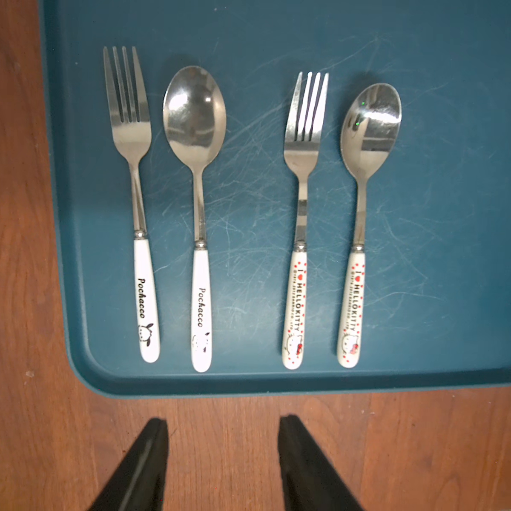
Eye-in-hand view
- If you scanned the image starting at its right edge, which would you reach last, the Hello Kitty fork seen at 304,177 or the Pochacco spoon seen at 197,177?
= the Pochacco spoon
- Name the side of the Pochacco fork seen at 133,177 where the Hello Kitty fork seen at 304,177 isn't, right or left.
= left
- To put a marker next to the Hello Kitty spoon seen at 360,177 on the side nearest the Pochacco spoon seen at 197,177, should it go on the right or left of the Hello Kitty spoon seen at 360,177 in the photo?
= left
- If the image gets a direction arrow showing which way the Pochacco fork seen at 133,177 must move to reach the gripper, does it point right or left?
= right
